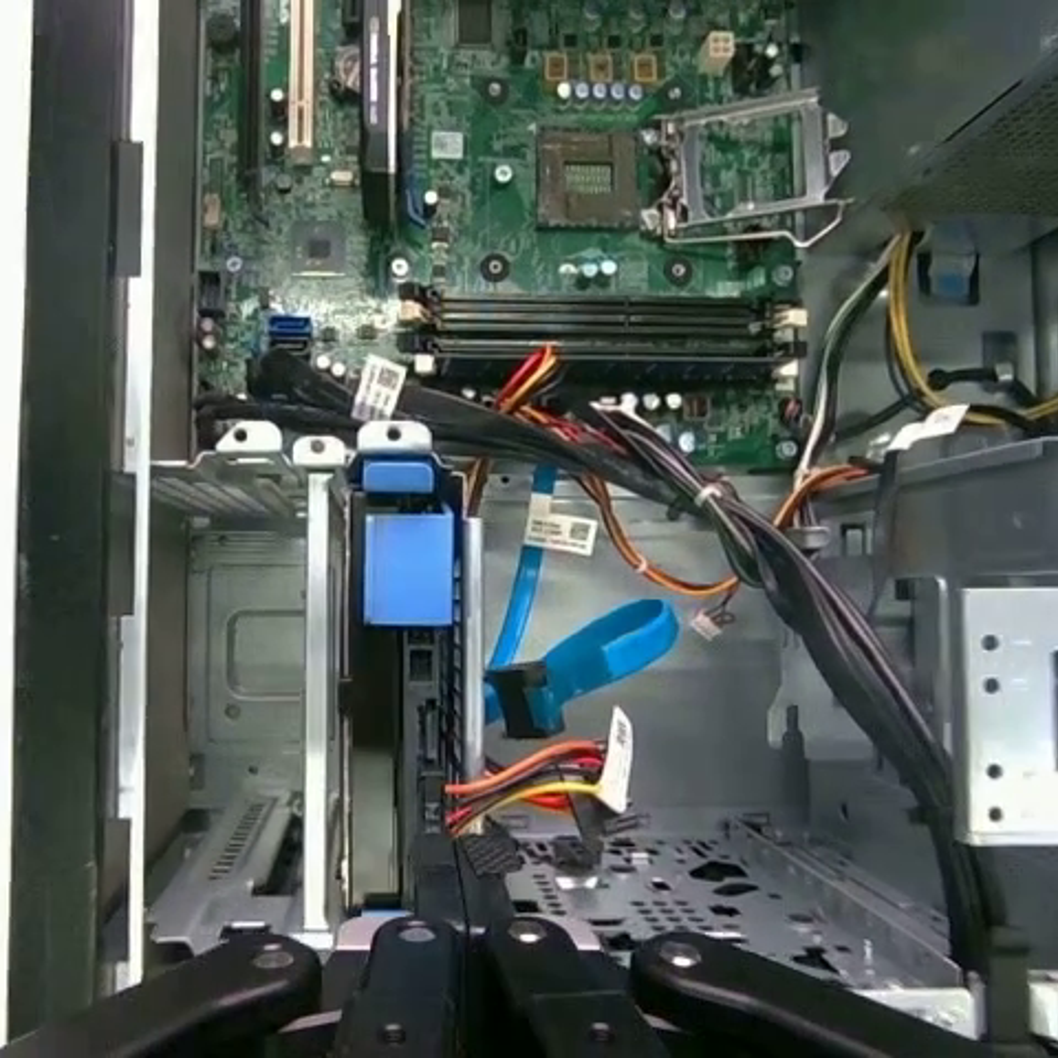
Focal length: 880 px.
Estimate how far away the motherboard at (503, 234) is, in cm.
34.6
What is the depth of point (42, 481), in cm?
18.8
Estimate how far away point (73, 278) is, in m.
0.19
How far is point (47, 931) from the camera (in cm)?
18.3
